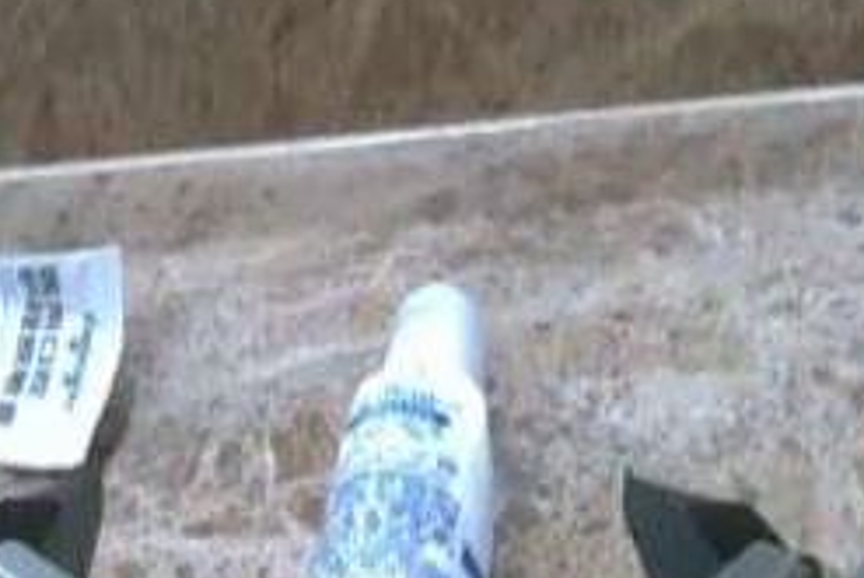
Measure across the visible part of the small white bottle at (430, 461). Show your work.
Physical size ≈ 3.6 cm
Edges: (338, 457), (495, 465)
Apparent size = √((495 - 338)² + (465 - 457)²) = 157 px
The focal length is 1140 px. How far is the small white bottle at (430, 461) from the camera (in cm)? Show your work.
Distance = focal length · physical size / apparent size = 1140 · 3.6 / 157 = 26.1 cm
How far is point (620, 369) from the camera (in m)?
0.319
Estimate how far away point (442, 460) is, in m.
0.251
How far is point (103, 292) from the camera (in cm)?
32.6
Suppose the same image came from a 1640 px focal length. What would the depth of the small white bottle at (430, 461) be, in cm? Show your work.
Distance = focal length · physical size / apparent size = 1640 · 3.6 / 157 = 37.6 cm
